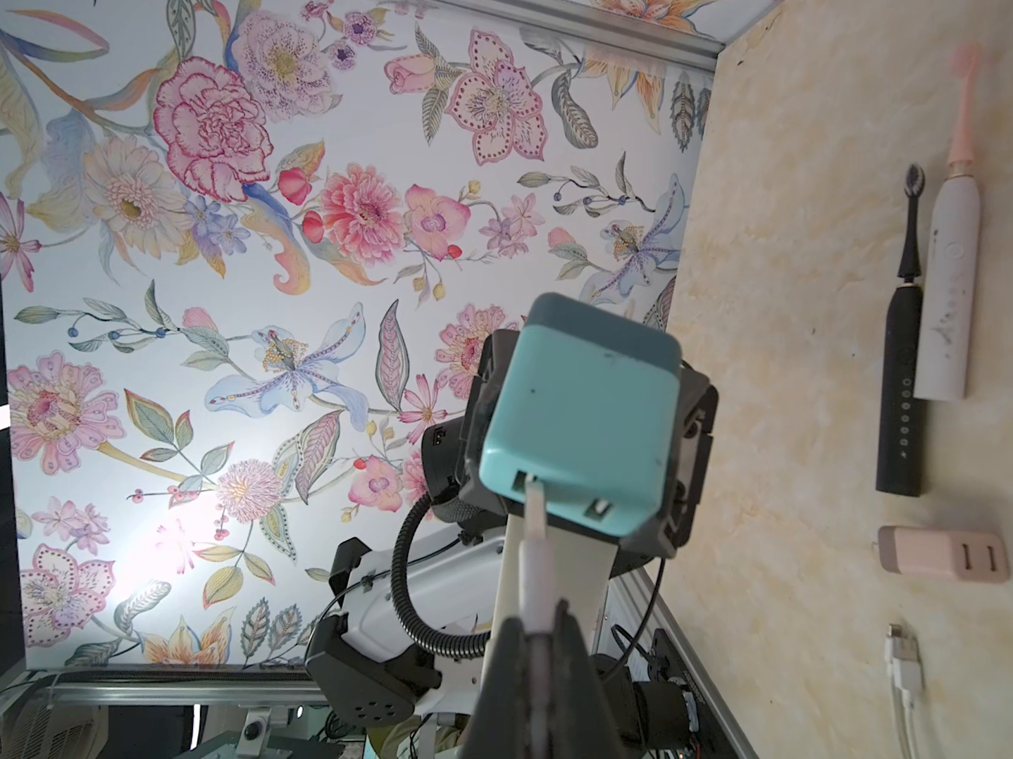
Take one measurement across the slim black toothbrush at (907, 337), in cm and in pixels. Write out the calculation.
True size ≈ 21.2 cm
Edge pixels: (899, 495), (917, 168)
Apparent size = √((917 − 899)² + (495 − 168)²) = 327 px
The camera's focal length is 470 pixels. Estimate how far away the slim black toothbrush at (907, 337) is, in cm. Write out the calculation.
Depth = focal length × true size ÷ apparent size = 470 × 21.2 ÷ 327 = 30.5 cm
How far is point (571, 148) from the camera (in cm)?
72.4
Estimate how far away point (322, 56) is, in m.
0.65
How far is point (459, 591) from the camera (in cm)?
31.2
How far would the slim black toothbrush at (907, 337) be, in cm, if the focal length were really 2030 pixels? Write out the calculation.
Depth = focal length × true size ÷ apparent size = 2030 × 21.2 ÷ 327 = 131.6 cm
